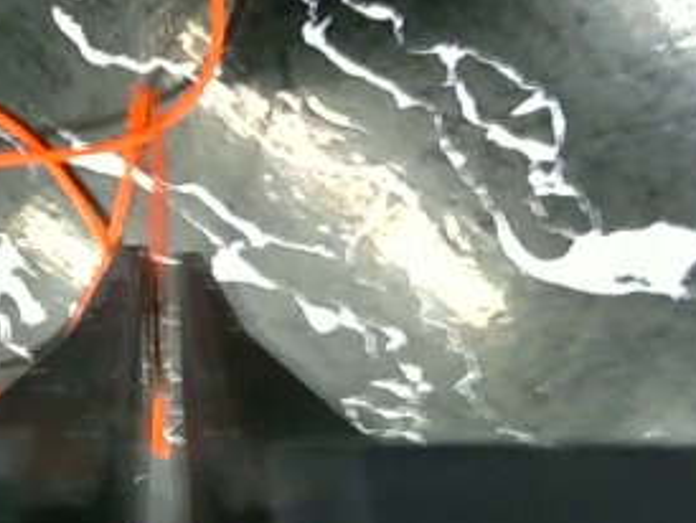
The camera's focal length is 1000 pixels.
the spot at pixel [547, 209] range from camera:
17.8 centimeters
the spot at pixel [547, 209] / the spot at pixel [524, 435] distance:
5.2 centimeters
proximity winner the spot at pixel [39, 133] vs the spot at pixel [524, 435]:
the spot at pixel [39, 133]
true distance the spot at pixel [346, 417] to the spot at pixel [372, 260]:
10.1 centimeters
the spot at pixel [407, 412] or the spot at pixel [87, 123] in front:
the spot at pixel [87, 123]
the spot at pixel [346, 417] depth:
8.7 centimeters
dist the spot at pixel [87, 123] to the spot at pixel [39, 133]:
1.0 centimeters
the spot at pixel [372, 260] z-depth:
18.7 centimeters
